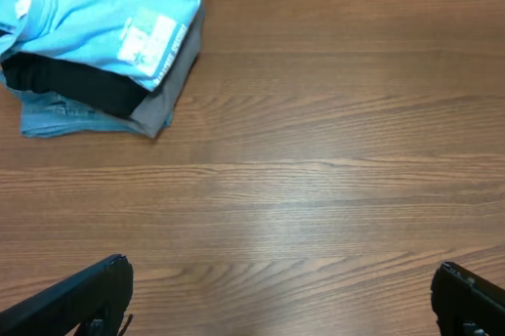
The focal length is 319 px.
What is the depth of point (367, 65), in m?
0.61
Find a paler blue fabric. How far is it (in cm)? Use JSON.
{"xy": [54, 119], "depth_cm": 49.2}
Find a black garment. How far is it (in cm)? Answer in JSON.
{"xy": [69, 77], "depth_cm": 43.0}
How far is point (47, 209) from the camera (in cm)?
47.7
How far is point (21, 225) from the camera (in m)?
0.47
